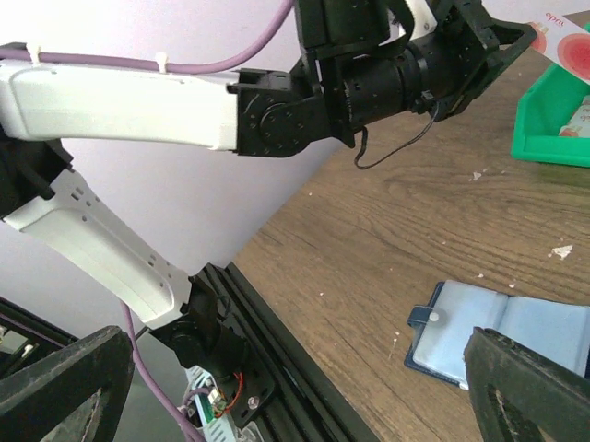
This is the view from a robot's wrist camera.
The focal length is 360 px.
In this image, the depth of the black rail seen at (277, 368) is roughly 47.0 centimeters.
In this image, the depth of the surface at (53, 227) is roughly 33.5 centimeters.
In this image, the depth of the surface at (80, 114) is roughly 27.5 centimeters.
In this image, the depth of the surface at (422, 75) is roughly 29.5 centimeters.
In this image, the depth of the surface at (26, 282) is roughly 64.6 centimeters.
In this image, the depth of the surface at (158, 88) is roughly 27.2 centimeters.
